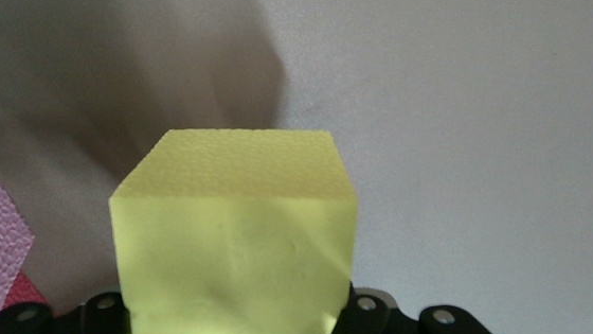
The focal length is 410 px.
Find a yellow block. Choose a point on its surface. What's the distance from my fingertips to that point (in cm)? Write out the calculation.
Where the fingertips would meet: pixel (246, 279), depth ≈ 16.4 cm
Yellow block: pixel (234, 221), depth ≈ 10.1 cm
Forward = object depth − fingertip depth = 10.1 − 16.4 = -6.3 cm
Right of the fingertips ≈ 0.1 cm
Down from the fingertips ≈ -3.8 cm
Straight-line distance = √(forward² + right² + down²) = √((-6.3)² + 0.1² + (-3.8)²) = 7.4 cm
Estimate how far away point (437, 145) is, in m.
0.21
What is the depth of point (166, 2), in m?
0.15
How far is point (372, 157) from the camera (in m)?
0.20
